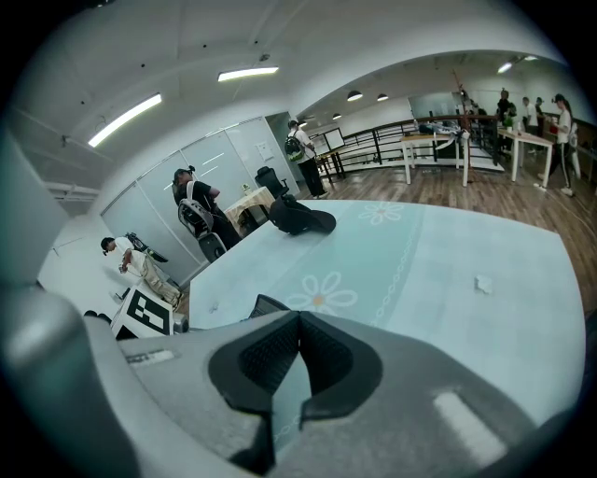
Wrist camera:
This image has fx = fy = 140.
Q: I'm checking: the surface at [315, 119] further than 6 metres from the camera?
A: No.
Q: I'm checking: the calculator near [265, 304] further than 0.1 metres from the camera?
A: Yes.
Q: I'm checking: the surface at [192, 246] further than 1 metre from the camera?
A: Yes.
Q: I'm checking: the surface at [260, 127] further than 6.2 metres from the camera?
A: No.
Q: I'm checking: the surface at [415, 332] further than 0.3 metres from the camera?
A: No.
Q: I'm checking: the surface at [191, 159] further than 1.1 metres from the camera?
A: Yes.
